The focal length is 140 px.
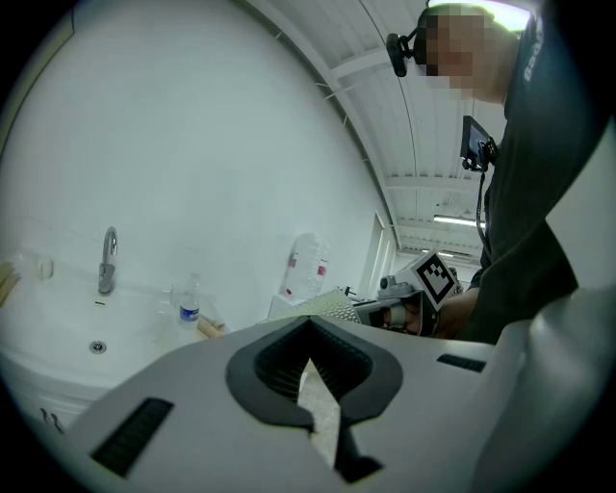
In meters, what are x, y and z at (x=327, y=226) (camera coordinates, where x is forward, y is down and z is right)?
(1.372, -0.190, 0.185)

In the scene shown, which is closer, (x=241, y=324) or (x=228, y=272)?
(x=228, y=272)

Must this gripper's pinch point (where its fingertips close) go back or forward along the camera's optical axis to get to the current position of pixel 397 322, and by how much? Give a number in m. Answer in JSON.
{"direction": "forward", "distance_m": 0.048}

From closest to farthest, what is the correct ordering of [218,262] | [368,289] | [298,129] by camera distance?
[218,262] < [298,129] < [368,289]

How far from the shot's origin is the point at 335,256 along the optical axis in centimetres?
156.5

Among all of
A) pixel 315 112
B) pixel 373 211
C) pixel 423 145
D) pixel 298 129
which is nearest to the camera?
pixel 298 129

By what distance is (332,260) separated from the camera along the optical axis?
1526 millimetres

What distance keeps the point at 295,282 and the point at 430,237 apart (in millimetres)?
4614

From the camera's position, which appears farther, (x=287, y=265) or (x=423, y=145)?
(x=423, y=145)

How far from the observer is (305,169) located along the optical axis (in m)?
1.048

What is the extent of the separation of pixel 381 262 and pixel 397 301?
3933 millimetres

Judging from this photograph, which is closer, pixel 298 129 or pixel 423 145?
pixel 298 129

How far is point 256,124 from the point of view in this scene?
683mm

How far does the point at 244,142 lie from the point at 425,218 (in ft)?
13.454

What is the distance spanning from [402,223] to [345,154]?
3.013m

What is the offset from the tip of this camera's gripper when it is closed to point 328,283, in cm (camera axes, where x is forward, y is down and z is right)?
(142.0, 34.7, 21.1)

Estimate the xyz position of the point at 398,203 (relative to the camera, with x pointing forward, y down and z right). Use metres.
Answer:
(2.940, -0.984, 2.072)

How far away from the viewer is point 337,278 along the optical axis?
5.510 feet

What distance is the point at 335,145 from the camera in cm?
131.2

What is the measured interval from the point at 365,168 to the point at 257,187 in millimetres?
1877

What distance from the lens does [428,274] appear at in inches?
5.99

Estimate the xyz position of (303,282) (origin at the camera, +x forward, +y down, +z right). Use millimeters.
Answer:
(923, 234, -30)

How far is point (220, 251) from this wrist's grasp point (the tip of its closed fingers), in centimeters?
72.7

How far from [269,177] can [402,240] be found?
454.2 cm

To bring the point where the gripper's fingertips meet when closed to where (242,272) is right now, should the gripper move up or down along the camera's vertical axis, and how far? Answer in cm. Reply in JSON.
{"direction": "down", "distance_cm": 9.3}

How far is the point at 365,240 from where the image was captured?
7.438 ft

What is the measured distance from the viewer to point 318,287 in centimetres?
97.4
